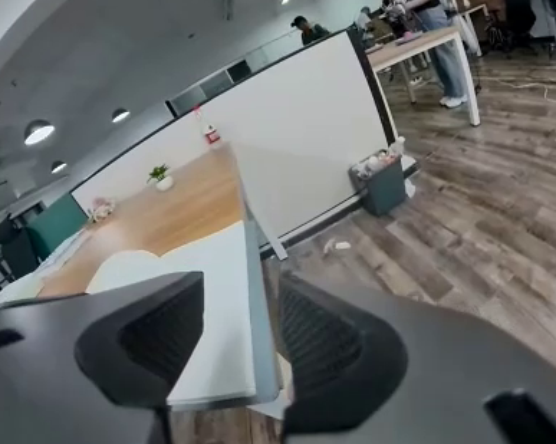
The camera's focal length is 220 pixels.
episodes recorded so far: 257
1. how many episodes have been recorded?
257 episodes
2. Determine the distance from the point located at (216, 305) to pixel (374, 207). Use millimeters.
approx. 1153 mm
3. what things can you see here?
there's a wooden table, a small plant, a bottle with a red label, a full trash bin, a white partition, ceiling lights and some people in the back.
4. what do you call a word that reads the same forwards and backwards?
it's called a palindrome, like "level".
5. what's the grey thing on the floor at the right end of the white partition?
it's a trash bin filled with rubbish.
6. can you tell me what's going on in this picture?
it's a tilted view of an office-like room with a wooden table by a white partition, a wood-look floor, and dark gripper fingers in the foreground.
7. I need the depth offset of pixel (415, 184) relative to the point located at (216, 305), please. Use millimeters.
approx. 1055 mm
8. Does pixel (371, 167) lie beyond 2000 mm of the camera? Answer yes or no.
no
